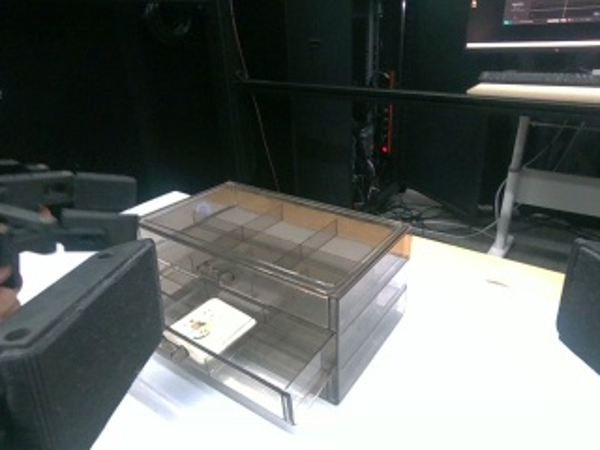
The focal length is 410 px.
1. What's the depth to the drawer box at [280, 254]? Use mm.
Looking through the camera, the drawer box at [280, 254] is about 364 mm away.
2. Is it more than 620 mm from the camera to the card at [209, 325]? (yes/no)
no
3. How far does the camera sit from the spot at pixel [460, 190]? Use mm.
The spot at pixel [460, 190] sits 1893 mm from the camera.
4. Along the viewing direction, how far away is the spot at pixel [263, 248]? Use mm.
The spot at pixel [263, 248] is at a depth of 377 mm.
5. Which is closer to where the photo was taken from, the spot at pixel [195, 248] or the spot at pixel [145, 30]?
Between the spot at pixel [145, 30] and the spot at pixel [195, 248], the nearer to the camera turns out to be the spot at pixel [195, 248].
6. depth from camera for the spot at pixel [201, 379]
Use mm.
The camera's distance to the spot at pixel [201, 379] comes out to 340 mm.
